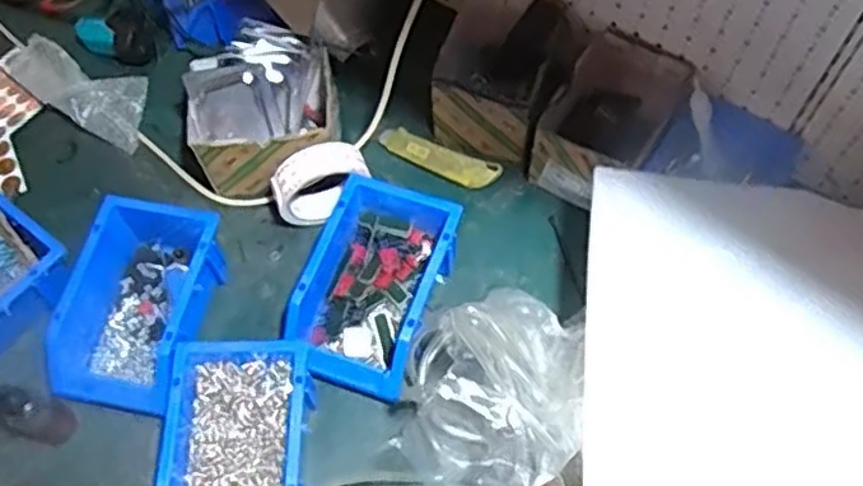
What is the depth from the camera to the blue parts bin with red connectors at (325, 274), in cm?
74.4
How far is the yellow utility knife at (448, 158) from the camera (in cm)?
83.6
